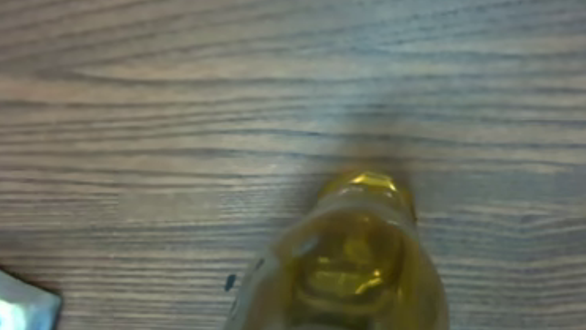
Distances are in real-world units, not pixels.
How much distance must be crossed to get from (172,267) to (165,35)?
10.4 cm

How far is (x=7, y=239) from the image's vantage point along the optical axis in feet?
0.819

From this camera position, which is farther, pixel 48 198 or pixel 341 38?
pixel 48 198

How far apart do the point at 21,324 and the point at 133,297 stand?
1.86 inches

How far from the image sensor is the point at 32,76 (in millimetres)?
242

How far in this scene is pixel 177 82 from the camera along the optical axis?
0.754 ft

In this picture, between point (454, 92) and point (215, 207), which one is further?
point (215, 207)

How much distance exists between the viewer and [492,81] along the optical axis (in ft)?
0.678

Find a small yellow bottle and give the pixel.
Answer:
[345,296]

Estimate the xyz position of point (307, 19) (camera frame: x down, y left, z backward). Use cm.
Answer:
(-6.0, -0.6, -21.8)

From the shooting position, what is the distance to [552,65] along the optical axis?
0.202 m

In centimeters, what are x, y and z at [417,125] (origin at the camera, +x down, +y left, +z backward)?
(-1.6, -5.2, -21.3)

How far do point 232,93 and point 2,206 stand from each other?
126 millimetres

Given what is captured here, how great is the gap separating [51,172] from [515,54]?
0.211 meters

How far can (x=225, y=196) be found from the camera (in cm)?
22.9

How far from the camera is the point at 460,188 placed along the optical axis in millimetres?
211

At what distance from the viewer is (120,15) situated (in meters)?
0.233

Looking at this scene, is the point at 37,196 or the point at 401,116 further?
the point at 37,196
